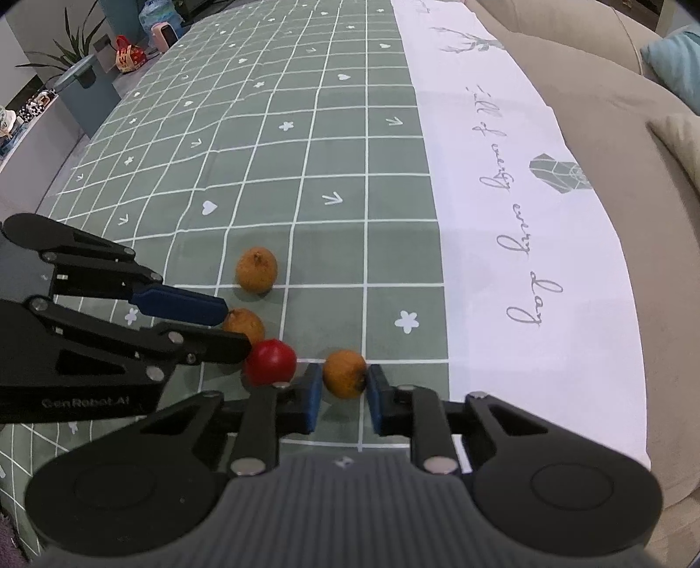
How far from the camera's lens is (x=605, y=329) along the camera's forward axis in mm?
169

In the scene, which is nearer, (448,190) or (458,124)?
(448,190)

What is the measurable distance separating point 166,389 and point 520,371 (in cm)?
22.0

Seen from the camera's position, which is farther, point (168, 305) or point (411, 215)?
point (411, 215)

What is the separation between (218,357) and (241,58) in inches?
17.34

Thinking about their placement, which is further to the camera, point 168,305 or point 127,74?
point 127,74

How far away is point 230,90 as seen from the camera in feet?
1.06

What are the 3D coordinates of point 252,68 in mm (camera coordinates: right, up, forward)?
(-121, 297, 343)

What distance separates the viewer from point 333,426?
169 mm

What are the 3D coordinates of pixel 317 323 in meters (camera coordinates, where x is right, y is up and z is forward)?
(-0.016, -0.017, 0.194)

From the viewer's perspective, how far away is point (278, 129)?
27.4cm

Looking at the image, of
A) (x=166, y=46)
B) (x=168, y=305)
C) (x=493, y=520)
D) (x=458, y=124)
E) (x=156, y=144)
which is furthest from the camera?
(x=166, y=46)

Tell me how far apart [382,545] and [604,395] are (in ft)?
0.66

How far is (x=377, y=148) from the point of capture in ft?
0.82

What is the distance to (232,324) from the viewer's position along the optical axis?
17.6 cm

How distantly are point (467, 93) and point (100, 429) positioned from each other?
0.45 m

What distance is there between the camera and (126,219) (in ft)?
0.83

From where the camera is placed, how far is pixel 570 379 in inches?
6.37

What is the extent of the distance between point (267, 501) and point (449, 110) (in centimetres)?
32.6

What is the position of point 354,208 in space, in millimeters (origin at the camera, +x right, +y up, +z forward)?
(7, 61, 226)

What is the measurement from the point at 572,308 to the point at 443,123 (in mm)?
192

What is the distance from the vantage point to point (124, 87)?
1.38 meters

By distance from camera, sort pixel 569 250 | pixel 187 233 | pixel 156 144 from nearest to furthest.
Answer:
pixel 569 250 < pixel 187 233 < pixel 156 144
